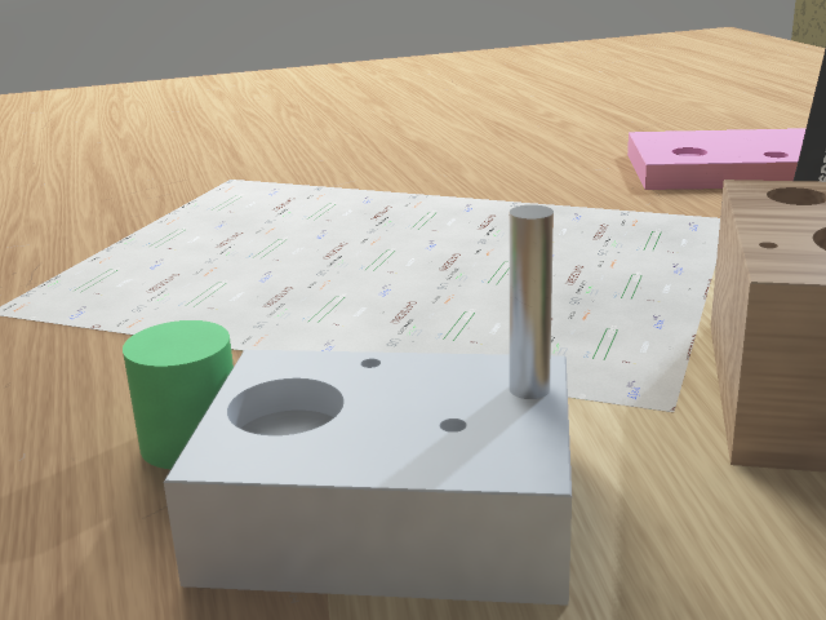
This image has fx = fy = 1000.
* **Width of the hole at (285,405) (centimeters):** 3cm
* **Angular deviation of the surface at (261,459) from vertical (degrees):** 90 degrees
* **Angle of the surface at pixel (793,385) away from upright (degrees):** 0 degrees
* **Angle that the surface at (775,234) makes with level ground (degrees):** 0 degrees
